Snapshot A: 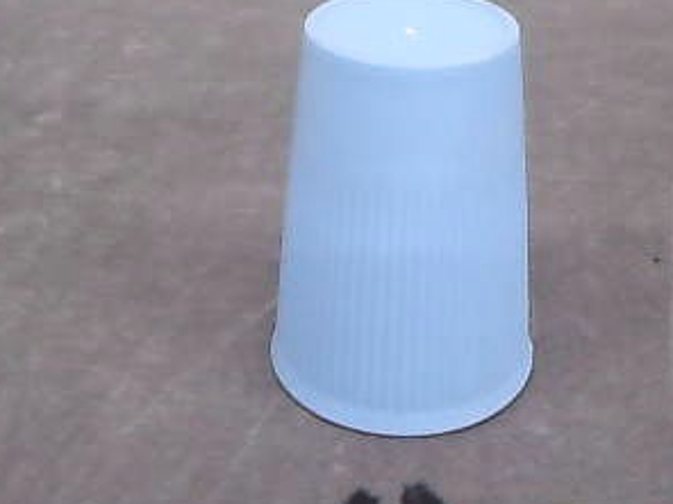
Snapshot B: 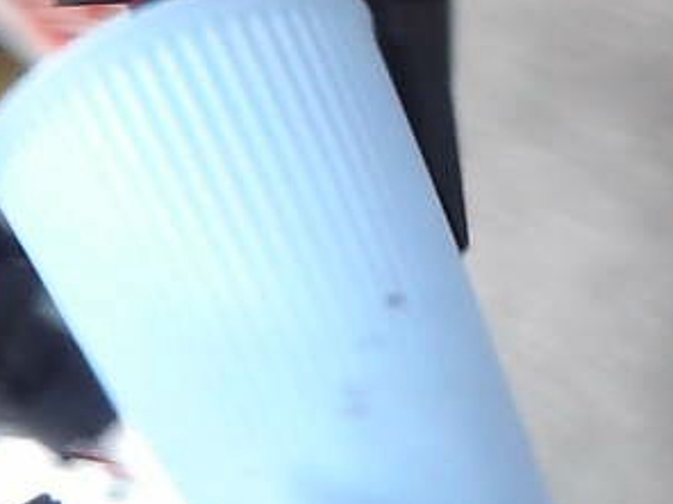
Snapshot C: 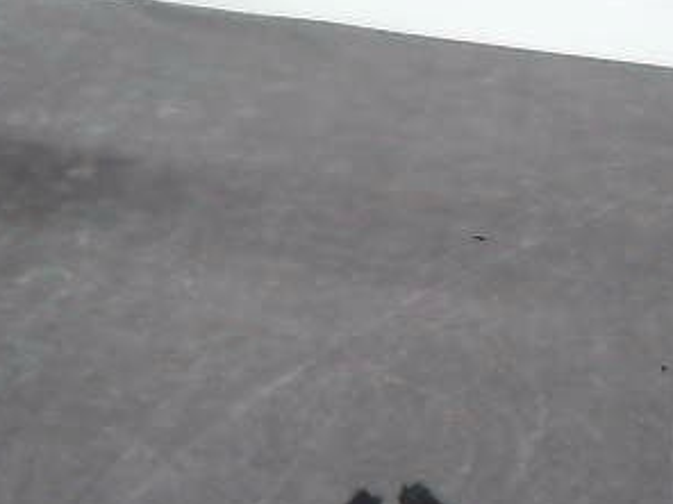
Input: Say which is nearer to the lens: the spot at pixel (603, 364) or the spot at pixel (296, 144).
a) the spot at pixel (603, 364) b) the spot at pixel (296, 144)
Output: a)
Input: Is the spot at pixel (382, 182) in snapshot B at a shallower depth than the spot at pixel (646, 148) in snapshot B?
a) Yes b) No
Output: a)
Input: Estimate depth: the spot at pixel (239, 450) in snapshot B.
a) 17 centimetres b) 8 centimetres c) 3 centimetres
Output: a)
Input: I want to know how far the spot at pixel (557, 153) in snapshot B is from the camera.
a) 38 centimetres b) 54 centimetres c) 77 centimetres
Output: b)
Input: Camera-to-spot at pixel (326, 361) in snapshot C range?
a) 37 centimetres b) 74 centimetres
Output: a)
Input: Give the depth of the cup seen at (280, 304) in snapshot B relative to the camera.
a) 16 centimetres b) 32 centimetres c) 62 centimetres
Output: a)
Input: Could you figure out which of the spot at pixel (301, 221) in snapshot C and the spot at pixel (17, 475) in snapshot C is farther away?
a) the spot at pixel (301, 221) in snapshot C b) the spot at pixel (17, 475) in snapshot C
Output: a)
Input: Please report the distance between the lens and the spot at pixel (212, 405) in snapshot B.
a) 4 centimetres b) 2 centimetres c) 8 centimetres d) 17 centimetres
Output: d)
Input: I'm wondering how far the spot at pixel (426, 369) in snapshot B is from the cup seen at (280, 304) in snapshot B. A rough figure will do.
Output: 3 centimetres
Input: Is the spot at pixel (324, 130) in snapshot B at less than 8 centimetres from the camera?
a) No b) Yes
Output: a)
